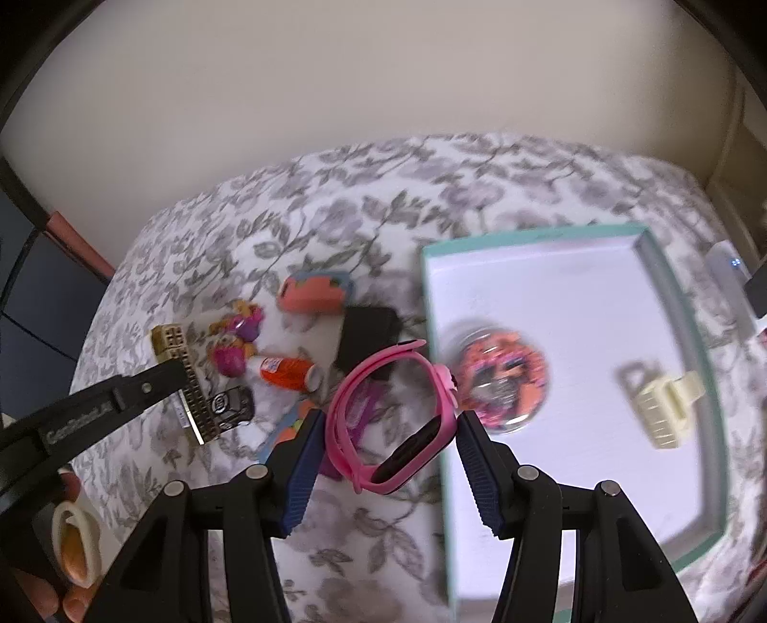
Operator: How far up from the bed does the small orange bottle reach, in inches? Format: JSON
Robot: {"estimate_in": 0.8}
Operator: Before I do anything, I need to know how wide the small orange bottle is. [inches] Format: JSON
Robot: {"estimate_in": 1.0}
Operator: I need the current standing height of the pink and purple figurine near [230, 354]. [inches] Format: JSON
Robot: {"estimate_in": 1.4}
